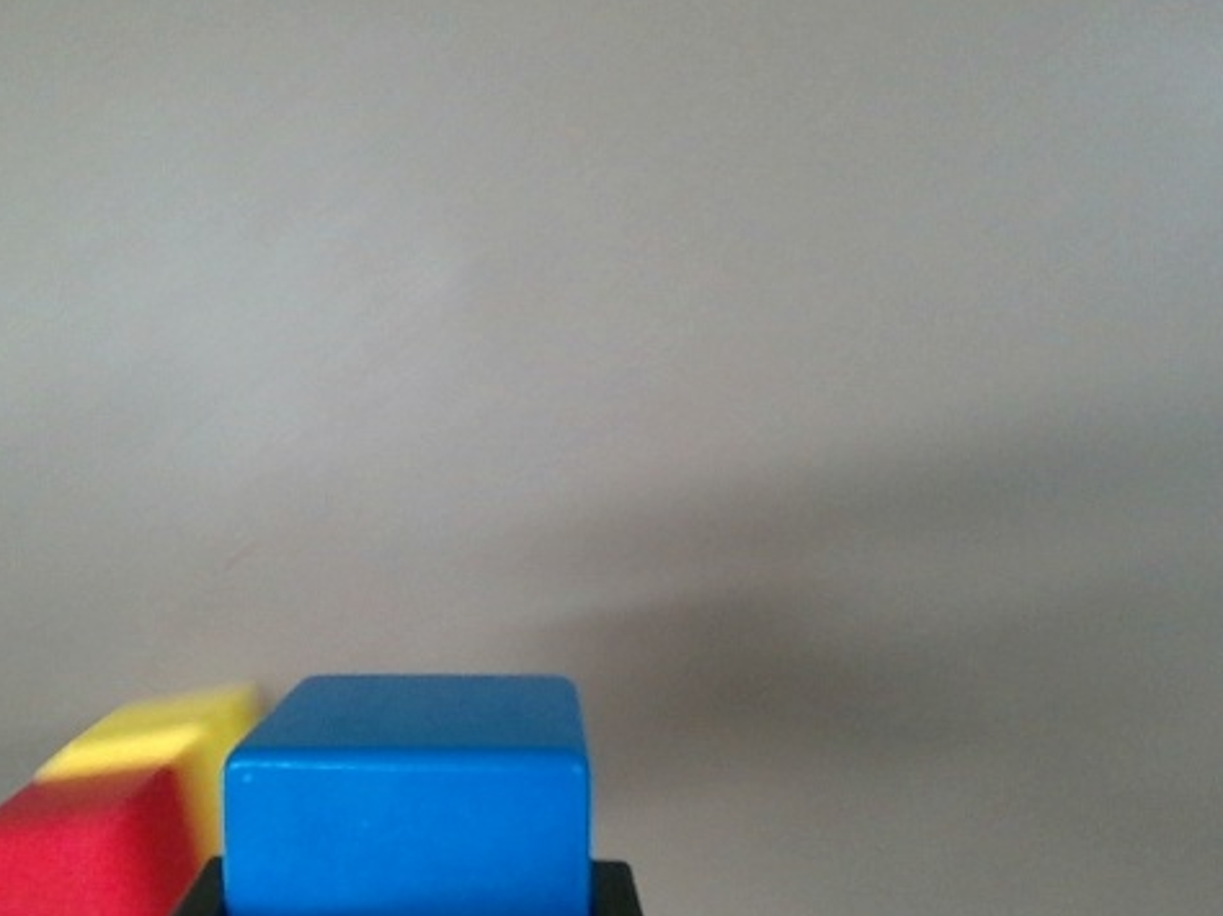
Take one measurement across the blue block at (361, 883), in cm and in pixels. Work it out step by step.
Real size: about 4.9 cm
Edge pixels: (225, 883), (586, 883)
Size in the image = 586 - 225 = 361 px
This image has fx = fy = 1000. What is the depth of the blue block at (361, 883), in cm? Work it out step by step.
Distance from the camera = focal length * real size / size in the image = 1000 * 4.9 / 361 = 13.6 cm
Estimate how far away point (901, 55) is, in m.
0.306
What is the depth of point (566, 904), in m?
0.135
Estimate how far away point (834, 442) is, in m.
0.326
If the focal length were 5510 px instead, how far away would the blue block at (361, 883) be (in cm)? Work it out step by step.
Distance from the camera = focal length * real size / size in the image = 5510 * 4.9 / 361 = 74.8 cm
